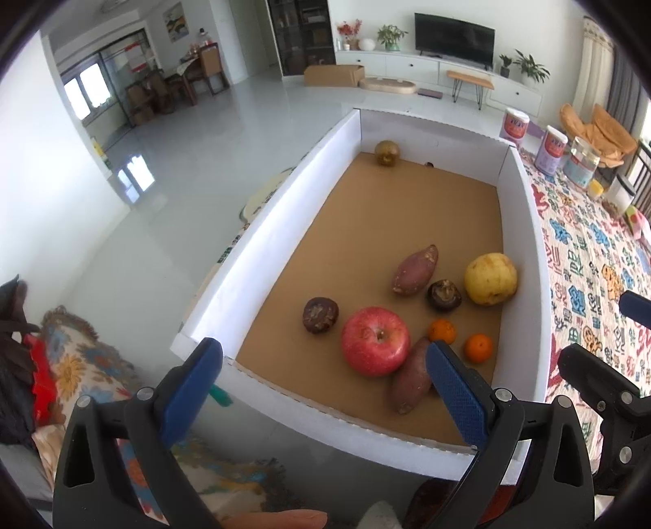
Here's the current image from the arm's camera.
Prompt: Point to a red apple.
Response: column 376, row 341

Prompt: Quick one: depth of the brownish fruit at column 387, row 152 (metres)? Tell me briefly.
Response: It's about 0.40 metres away.

Prompt: What depth does the camera see the yellow pear at (metres)? Tell me briefly.
Response: The camera is 0.22 metres from the yellow pear.

Prompt: Depth-wise, pixel column 267, row 74 or pixel column 333, row 345: which comes first? Tell me briefly.
Response: Pixel column 333, row 345, I think.

